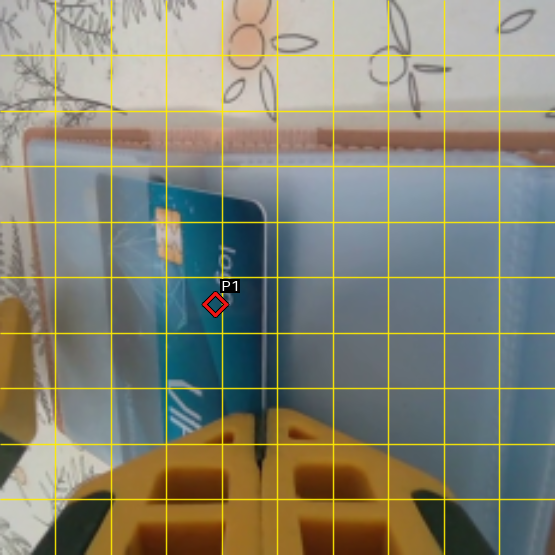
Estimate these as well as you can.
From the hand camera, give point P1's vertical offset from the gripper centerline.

up by 2.1 cm

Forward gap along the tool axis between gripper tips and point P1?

1.7 cm

